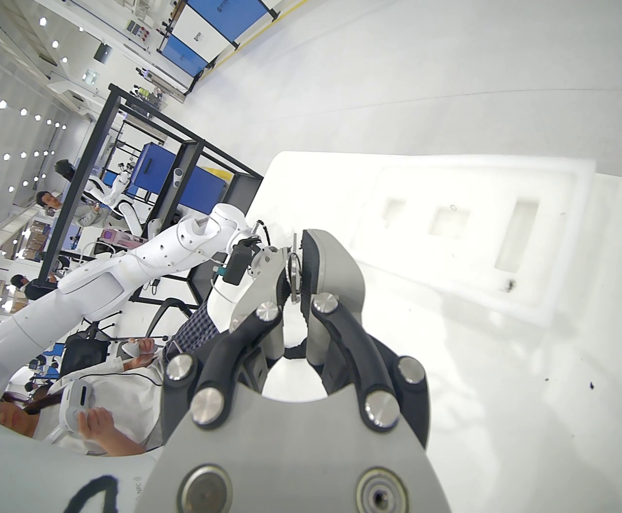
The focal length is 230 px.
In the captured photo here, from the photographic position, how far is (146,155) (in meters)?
1.807

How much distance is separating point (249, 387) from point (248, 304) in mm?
31

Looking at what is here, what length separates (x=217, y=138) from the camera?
3093mm

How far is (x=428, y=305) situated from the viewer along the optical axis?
35.5 centimetres

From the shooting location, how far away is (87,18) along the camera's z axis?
3.500 m

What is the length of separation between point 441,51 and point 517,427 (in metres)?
1.640

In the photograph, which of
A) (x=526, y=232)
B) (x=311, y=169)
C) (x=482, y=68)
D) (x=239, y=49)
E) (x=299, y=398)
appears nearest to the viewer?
(x=526, y=232)

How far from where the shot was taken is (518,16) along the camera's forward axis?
912 mm

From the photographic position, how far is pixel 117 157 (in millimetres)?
3856

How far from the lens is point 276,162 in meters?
0.764

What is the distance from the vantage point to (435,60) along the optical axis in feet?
3.839

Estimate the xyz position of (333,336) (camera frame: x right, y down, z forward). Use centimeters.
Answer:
(1.0, 3.1, 7.9)

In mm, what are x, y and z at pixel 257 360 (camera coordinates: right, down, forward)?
(-16, 40, 80)

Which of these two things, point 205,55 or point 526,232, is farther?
point 205,55

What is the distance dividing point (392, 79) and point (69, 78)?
21.618ft

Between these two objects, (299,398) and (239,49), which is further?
(239,49)

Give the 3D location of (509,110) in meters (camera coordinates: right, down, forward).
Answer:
(0.848, -0.561, 0.875)

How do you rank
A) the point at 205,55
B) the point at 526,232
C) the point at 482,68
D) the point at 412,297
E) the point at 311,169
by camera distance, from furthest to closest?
the point at 205,55
the point at 482,68
the point at 311,169
the point at 412,297
the point at 526,232

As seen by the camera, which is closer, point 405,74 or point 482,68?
point 482,68

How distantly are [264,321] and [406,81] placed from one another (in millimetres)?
1639

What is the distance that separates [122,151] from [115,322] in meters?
2.951

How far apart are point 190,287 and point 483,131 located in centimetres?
167.1

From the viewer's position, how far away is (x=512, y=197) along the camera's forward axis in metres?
0.292
